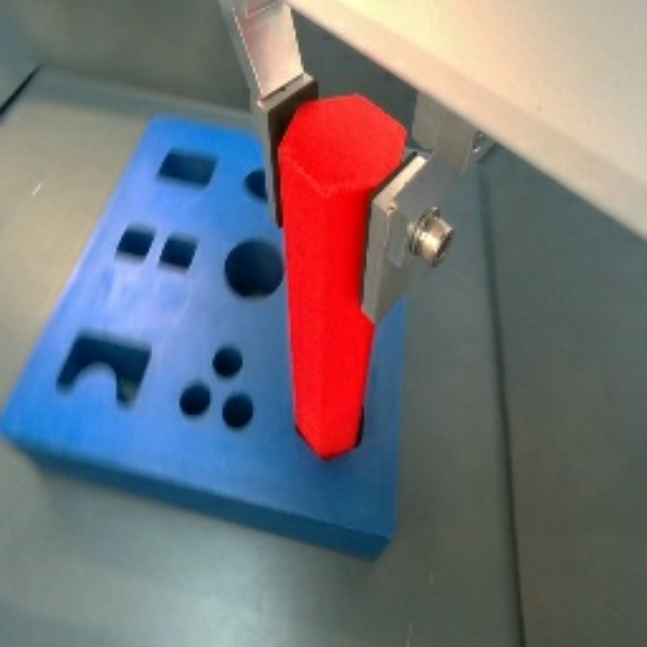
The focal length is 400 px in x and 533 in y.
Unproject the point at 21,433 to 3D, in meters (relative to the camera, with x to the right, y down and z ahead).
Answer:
(-0.166, 0.046, 0.220)

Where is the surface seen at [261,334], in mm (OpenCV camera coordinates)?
(-35, 6, 256)

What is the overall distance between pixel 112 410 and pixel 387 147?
0.636ft

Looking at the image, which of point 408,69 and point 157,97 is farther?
point 157,97

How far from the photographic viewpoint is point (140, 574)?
0.237m

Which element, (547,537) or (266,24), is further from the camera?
(547,537)

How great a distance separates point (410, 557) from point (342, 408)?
112 millimetres

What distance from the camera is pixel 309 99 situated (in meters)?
0.133

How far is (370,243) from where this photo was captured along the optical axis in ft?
0.399

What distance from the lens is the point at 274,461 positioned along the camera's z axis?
0.221 meters

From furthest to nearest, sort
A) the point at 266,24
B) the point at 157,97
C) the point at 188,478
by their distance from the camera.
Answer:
1. the point at 157,97
2. the point at 188,478
3. the point at 266,24

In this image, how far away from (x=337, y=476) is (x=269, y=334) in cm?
8.1

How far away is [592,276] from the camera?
0.280 metres

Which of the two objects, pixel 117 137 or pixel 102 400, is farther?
pixel 117 137

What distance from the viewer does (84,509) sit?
0.824 ft

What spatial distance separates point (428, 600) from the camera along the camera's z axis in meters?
0.240

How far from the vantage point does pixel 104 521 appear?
24.9 centimetres

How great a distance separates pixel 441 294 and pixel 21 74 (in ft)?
1.585

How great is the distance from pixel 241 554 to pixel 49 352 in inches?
5.99

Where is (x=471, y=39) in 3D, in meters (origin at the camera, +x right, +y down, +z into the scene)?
(0.027, -0.038, 0.069)

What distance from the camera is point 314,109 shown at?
130 mm

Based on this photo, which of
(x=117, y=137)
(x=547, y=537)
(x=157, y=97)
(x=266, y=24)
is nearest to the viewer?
(x=266, y=24)

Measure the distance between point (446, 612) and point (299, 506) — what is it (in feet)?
0.356
